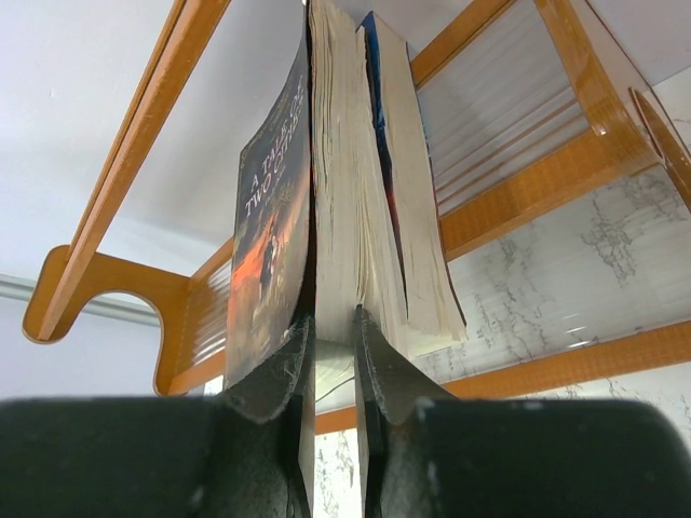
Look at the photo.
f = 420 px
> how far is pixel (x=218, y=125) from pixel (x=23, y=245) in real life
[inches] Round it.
approximately 16 in
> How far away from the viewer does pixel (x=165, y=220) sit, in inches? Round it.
approximately 20 in
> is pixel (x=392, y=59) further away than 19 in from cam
no
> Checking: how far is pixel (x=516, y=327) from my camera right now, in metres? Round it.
approximately 0.33 m
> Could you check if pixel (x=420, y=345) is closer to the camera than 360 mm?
yes
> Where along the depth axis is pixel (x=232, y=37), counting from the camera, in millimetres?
approximately 286 mm
